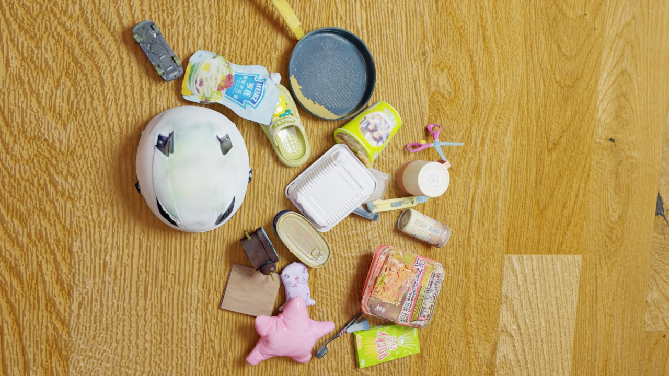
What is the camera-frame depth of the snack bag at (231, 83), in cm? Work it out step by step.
Opposite edges: (186, 70), (278, 100)
True size across the line of sight ≈ 19.3 cm
Size in the image = √((278 - 186)² + (100 - 70)²) = 97 px
Focal length ≈ 480 px
Distance = focal length · true size / size in the image = 480 · 19.3 / 97 = 95.5 cm
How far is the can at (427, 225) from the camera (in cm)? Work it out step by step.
Opposite edges: (399, 216), (449, 239)
True size across the line of sight ≈ 12.9 cm
Size in the image = √((449 - 399)² + (239 - 216)²) = 55 px
Distance = focal length · true size / size in the image = 480 · 12.9 / 55 = 112.6 cm
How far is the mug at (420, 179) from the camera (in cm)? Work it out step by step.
Opposite edges: (396, 178), (449, 178)
True size across the line of sight ≈ 12.1 cm
Size in the image = 449 - 396 = 53 px
Distance = focal length · true size / size in the image = 480 · 12.1 / 53 = 109.6 cm
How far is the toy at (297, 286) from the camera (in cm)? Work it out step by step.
Opposite edges: (301, 263), (280, 311)
True size across the line of sight ≈ 11.5 cm
Size in the image = √((301 - 280)² + (311 - 263)²) = 52 px
Distance = focal length · true size / size in the image = 480 · 11.5 / 52 = 106.2 cm
